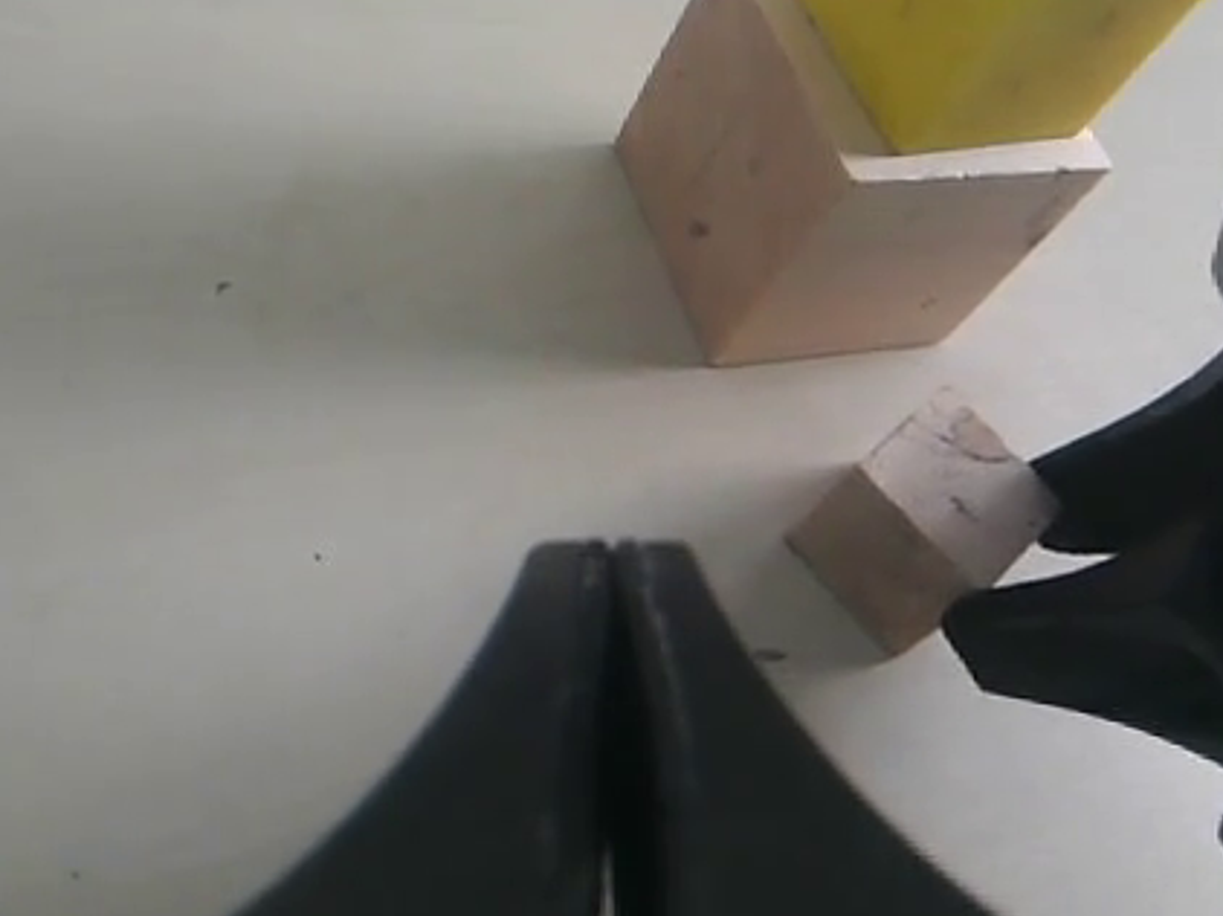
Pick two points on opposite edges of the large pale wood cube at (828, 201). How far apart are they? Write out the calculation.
Actual size ≈ 10.8 cm
Edge pixels: (645, 84), (982, 300)
Size in pixels = √((982 - 645)² + (300 - 84)²) = 400 px
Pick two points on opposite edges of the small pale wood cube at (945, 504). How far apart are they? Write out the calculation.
Actual size ≈ 5.3 cm
Edge pixels: (840, 599), (1007, 450)
Size in pixels = √((1007 - 840)² + (599 - 450)²) = 224 px
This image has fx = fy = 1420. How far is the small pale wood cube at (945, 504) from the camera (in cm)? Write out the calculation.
Distance = focal length × actual size / size in pixels = 1420 × 5.3 / 224 = 33.6 cm
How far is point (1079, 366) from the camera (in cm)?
42.4
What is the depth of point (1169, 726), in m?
0.271
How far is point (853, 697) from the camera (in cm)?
33.0
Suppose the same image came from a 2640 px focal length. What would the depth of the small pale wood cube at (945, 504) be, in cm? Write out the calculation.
Distance = focal length × actual size / size in pixels = 2640 × 5.3 / 224 = 62.5 cm
